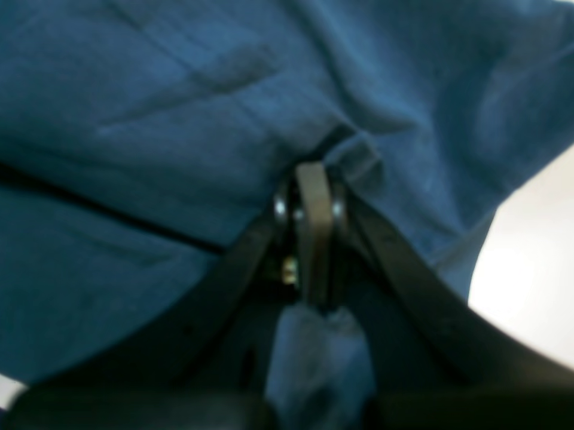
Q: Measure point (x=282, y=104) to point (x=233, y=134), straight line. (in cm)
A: 1.8 cm
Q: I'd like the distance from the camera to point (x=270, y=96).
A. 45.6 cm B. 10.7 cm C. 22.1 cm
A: B. 10.7 cm
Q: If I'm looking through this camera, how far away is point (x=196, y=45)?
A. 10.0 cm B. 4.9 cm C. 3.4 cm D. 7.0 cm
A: A. 10.0 cm
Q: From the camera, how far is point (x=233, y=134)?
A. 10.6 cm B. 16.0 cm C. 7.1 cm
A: A. 10.6 cm
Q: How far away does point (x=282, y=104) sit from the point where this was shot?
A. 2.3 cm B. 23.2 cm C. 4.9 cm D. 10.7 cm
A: D. 10.7 cm
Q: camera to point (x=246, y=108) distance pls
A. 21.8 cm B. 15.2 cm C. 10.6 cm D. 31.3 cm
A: C. 10.6 cm
